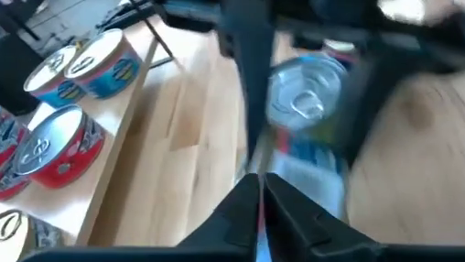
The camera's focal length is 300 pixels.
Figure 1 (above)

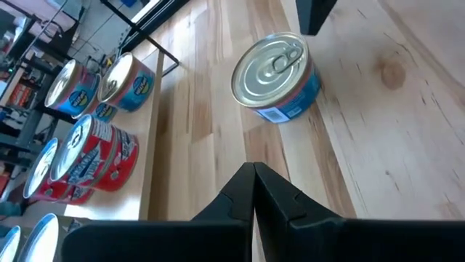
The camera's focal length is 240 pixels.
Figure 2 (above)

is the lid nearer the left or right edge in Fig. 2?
left
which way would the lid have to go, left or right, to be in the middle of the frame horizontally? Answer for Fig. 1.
right
